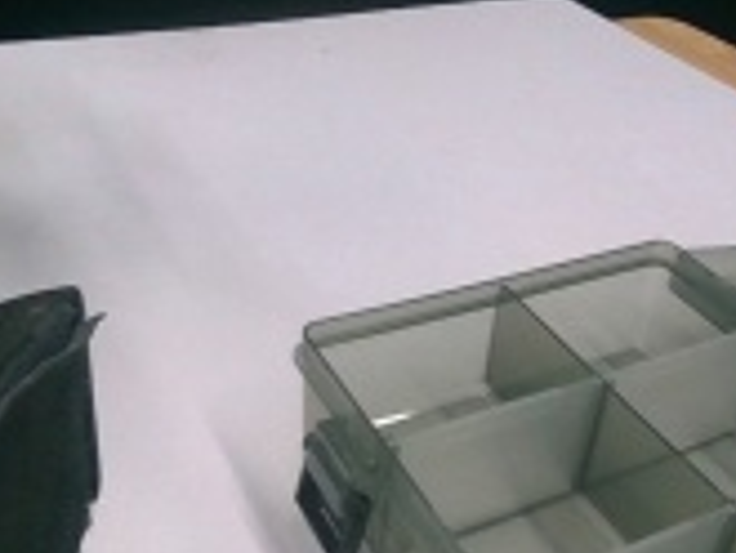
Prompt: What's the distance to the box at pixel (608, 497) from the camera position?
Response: 25.8 centimetres

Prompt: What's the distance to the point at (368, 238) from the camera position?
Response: 37.8 centimetres

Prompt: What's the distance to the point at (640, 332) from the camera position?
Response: 32.5 centimetres

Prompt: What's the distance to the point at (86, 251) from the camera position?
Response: 35.7 centimetres

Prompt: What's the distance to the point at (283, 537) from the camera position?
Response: 25.2 centimetres

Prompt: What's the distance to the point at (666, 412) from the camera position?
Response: 27.1 centimetres

